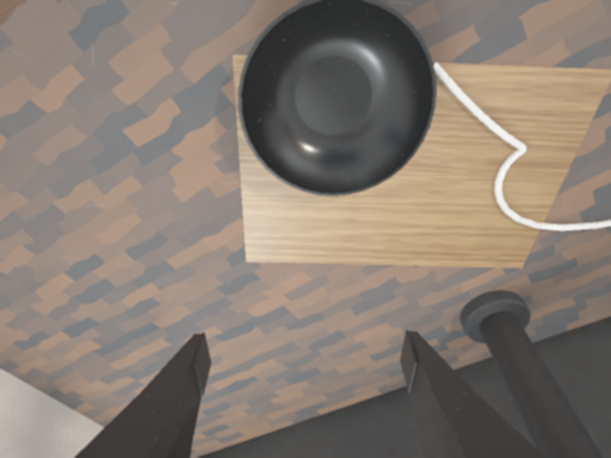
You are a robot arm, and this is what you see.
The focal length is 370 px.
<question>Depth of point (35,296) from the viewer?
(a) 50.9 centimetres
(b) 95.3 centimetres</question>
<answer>a</answer>
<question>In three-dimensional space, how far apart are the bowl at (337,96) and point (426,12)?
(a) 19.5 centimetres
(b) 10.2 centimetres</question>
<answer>b</answer>
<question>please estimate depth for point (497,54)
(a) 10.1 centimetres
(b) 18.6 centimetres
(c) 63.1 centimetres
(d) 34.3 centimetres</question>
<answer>d</answer>
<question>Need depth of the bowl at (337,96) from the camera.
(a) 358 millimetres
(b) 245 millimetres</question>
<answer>a</answer>
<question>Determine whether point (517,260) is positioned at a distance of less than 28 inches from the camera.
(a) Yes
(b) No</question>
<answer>a</answer>
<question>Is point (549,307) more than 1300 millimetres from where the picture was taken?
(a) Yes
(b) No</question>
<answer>b</answer>
